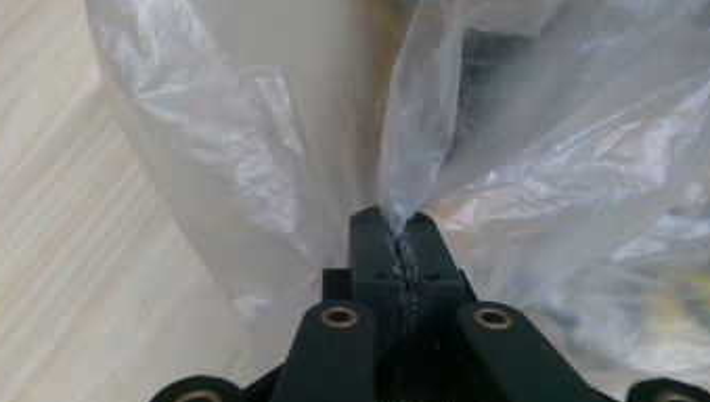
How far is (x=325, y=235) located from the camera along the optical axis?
170 mm

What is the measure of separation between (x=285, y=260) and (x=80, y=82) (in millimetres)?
131

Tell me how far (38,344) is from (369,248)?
14.4 cm

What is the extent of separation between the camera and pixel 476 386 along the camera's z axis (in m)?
0.064

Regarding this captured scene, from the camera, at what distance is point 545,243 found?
169mm

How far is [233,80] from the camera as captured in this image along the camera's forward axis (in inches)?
7.07

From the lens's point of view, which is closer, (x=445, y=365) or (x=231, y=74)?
(x=445, y=365)

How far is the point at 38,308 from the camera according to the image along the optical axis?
0.548ft

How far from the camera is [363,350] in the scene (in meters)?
0.064

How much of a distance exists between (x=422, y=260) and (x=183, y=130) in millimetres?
125

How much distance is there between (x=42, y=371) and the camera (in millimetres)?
158

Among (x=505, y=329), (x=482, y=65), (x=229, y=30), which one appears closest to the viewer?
(x=505, y=329)

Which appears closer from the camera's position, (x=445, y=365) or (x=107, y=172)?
(x=445, y=365)

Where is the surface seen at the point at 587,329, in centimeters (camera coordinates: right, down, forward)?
(8.7, 4.8, 17.0)

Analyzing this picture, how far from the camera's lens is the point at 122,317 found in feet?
0.549

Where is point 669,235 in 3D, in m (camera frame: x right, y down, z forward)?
(0.129, 0.014, 0.187)

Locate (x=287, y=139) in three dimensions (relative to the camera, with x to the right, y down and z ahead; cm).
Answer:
(-2.6, -2.3, 17.4)

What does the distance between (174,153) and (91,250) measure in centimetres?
5.1

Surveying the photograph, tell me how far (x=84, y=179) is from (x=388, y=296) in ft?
0.536

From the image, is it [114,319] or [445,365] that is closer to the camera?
[445,365]

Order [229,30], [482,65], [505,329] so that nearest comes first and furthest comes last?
[505,329]
[482,65]
[229,30]

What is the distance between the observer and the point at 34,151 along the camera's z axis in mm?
193

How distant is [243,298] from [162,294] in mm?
32
